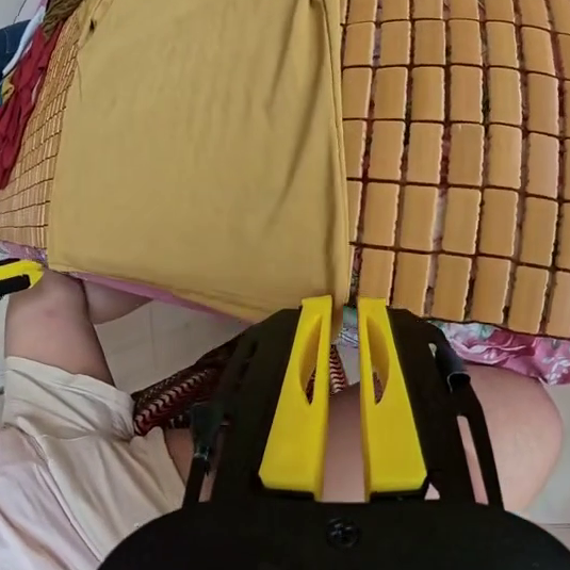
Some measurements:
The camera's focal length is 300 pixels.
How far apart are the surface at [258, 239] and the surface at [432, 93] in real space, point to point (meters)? 0.136
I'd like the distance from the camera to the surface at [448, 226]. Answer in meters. 0.138
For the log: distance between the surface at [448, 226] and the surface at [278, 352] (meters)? 0.111
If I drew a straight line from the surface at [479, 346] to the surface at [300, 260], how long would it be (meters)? 0.120
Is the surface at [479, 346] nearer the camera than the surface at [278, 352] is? No.
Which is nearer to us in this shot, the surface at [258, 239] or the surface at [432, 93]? surface at [432, 93]
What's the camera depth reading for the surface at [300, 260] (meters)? 0.180
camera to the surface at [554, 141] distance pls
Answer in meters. 0.102
